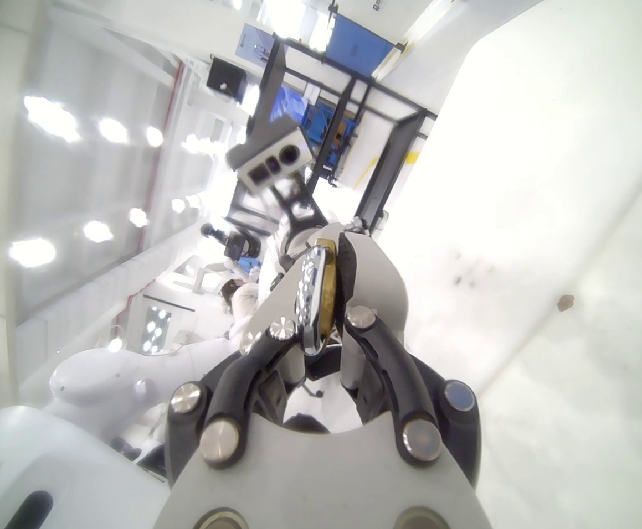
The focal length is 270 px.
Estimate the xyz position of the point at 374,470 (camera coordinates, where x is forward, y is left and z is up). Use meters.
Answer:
(0.055, -0.011, -0.044)

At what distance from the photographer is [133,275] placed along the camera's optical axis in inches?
197.80

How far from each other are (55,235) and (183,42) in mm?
3231

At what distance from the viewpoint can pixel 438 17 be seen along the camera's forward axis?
2.799m

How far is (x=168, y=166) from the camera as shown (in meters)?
4.972

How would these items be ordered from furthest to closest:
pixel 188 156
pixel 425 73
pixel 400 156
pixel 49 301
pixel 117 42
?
pixel 188 156
pixel 49 301
pixel 117 42
pixel 425 73
pixel 400 156

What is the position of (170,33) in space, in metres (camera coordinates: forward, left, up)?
(3.512, 2.100, 3.203)

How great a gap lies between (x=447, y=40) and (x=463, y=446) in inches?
133.78

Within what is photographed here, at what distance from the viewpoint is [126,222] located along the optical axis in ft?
15.370

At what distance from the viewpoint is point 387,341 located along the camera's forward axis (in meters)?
0.082

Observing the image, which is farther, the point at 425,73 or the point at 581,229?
the point at 425,73

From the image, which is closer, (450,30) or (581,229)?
(581,229)

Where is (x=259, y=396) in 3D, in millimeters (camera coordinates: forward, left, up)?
(76, 18, -38)

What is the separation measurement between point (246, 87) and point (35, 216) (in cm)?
340.5

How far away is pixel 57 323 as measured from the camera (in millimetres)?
3805

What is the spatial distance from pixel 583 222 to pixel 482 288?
108mm

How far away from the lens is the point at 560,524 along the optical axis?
0.149 metres

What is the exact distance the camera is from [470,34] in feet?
6.387

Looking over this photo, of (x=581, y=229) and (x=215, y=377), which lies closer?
(x=215, y=377)

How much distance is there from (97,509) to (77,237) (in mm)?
5048

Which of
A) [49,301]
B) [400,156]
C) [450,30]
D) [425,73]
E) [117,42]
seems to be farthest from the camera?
[49,301]

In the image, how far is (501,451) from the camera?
20.6 centimetres
